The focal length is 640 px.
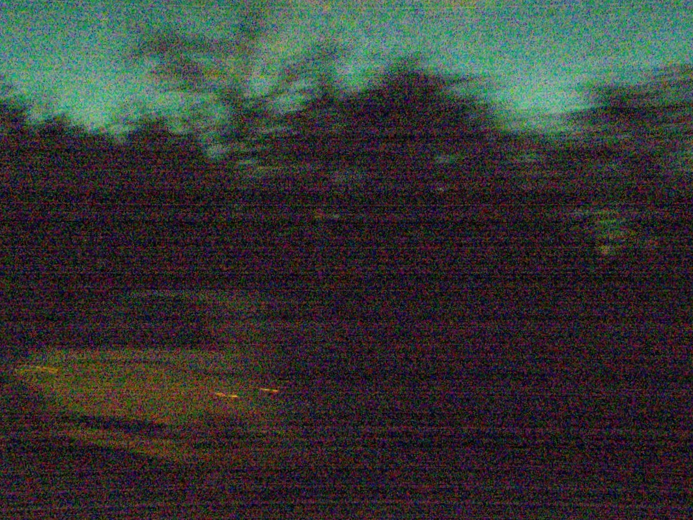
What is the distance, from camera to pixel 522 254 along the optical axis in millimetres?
7730

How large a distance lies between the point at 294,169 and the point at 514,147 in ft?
9.93

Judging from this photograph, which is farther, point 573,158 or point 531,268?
point 573,158

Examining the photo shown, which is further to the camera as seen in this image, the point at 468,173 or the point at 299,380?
the point at 468,173

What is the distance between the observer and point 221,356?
189 inches

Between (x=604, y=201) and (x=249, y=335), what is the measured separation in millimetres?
6941

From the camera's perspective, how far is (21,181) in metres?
13.0

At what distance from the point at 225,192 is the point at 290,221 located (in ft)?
3.25

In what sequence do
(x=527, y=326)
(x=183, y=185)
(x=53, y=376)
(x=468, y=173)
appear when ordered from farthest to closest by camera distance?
(x=183, y=185) → (x=468, y=173) → (x=527, y=326) → (x=53, y=376)

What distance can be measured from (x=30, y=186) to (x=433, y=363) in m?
7.57

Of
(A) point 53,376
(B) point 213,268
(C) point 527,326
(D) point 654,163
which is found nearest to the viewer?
(A) point 53,376

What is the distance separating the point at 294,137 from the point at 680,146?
4.84 metres

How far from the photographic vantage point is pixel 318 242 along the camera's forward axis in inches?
400

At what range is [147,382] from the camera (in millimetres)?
5089

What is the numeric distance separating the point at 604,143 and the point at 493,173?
185cm

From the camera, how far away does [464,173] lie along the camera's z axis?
8.87 metres

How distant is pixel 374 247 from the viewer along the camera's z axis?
934 cm

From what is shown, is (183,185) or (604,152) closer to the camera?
(604,152)

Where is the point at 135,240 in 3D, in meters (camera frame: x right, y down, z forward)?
(-3.73, -0.33, 11.45)

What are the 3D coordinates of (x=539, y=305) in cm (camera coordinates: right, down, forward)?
(239, 55, 783)

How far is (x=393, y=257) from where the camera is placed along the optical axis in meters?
9.17

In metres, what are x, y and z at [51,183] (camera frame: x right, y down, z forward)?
(-5.19, -1.28, 11.44)

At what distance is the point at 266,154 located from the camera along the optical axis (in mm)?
9189
